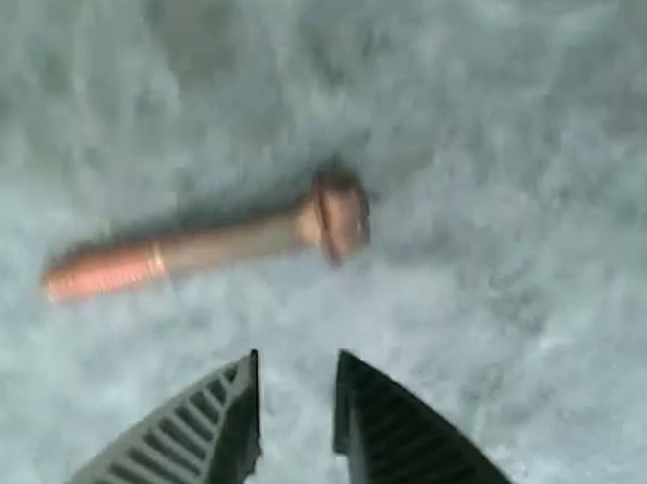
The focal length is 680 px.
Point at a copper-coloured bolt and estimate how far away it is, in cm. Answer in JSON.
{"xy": [208, 248], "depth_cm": 15.3}
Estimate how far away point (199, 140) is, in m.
0.14
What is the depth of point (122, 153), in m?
0.14
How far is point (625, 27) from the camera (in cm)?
13.4
